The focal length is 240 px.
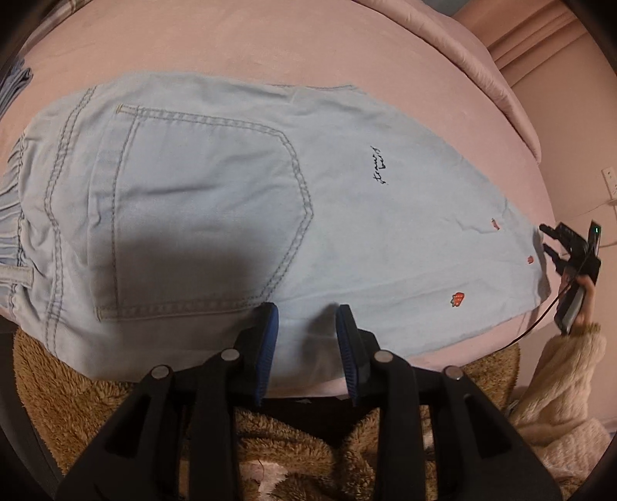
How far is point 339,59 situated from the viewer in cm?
19.5

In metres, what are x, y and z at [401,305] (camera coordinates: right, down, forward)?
(0.062, 0.034, 0.145)

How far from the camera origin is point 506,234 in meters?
0.245

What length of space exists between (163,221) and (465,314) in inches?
9.04

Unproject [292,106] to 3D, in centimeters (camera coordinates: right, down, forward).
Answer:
(-1.1, -10.4, 14.4)

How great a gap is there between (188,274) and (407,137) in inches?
8.41

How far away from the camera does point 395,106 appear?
0.669 ft

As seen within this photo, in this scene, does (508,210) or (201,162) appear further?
(508,210)

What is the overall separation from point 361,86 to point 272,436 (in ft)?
1.100

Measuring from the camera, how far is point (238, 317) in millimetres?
108

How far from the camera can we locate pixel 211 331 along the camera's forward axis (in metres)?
0.103

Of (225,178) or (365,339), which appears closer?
(365,339)

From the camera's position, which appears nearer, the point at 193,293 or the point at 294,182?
the point at 193,293

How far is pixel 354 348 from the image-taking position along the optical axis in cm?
8.2

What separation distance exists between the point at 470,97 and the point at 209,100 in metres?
0.575

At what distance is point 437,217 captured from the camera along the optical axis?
179 mm

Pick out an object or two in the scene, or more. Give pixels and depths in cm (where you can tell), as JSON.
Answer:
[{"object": "pink bed", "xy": [270, 50]}, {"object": "pale blue pants", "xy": [239, 200], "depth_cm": 11.6}]

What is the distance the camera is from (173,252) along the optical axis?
97mm
